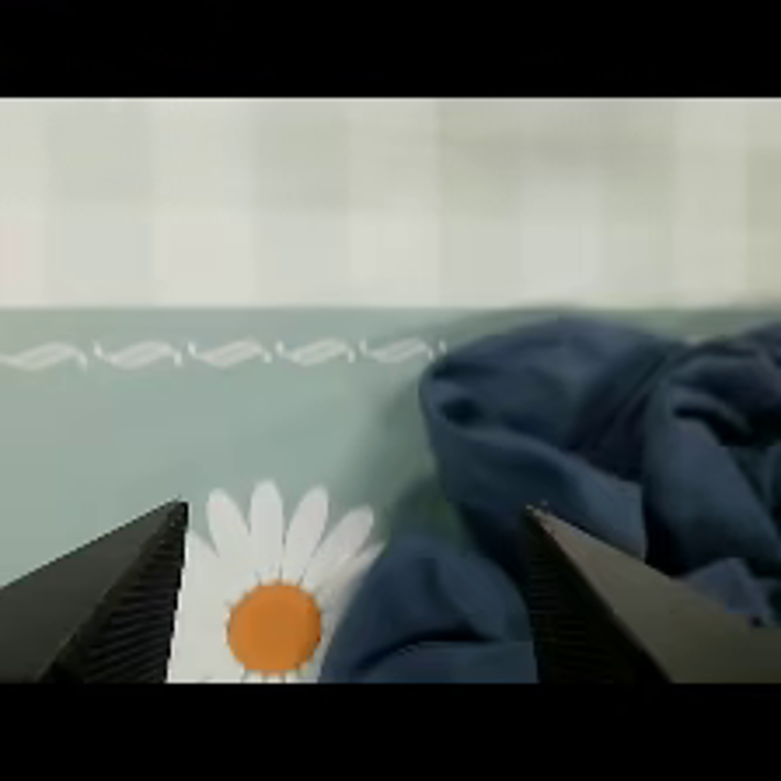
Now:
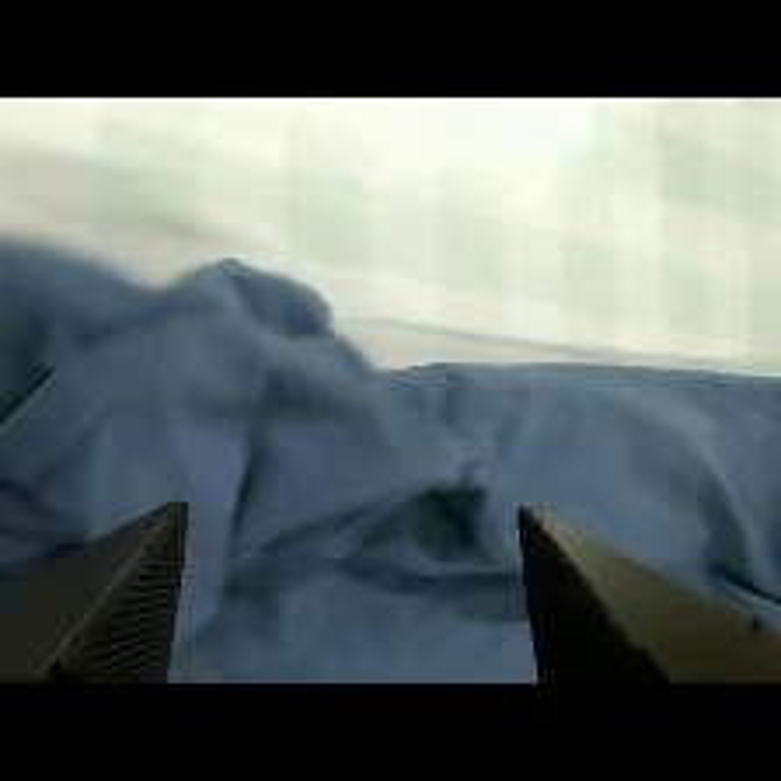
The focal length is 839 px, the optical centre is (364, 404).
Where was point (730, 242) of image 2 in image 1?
out of view
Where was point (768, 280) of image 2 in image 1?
out of view
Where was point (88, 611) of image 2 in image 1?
on the gripper
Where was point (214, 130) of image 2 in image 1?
out of view
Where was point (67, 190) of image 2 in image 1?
out of view
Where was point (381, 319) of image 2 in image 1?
out of view
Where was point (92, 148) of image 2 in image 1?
out of view
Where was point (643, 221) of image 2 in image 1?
out of view
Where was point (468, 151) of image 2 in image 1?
out of view
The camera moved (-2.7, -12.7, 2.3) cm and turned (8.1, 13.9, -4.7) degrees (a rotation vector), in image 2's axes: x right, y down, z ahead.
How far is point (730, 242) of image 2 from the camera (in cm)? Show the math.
In image 1: out of view, so can't triangulate
Depth by eye ≈ 52.0 cm
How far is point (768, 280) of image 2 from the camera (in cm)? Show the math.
In image 1: out of view, so can't triangulate
Depth by eye ≈ 53.5 cm
